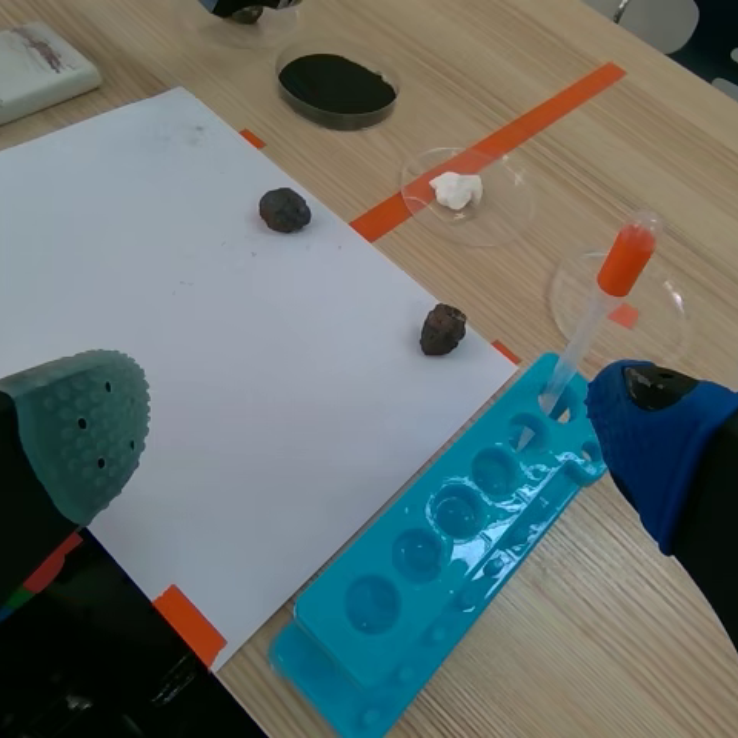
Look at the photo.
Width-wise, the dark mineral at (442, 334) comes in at 2 centimetres.
